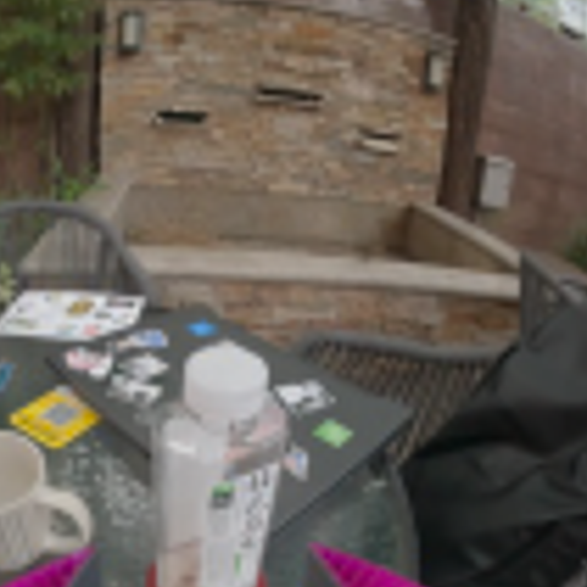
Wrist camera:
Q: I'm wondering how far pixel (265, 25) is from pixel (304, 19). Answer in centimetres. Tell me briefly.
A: Somewhere around 27 cm.
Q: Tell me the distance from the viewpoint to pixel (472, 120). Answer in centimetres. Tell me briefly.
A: Approximately 322 cm.
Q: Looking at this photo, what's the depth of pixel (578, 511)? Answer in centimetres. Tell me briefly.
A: About 32 cm.
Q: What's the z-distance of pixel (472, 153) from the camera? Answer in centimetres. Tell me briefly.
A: Roughly 333 cm from the viewpoint.
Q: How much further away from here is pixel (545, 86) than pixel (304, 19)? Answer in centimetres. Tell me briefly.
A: Approximately 51 cm.
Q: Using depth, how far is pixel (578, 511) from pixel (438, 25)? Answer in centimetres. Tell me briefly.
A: Around 362 cm, point to point.
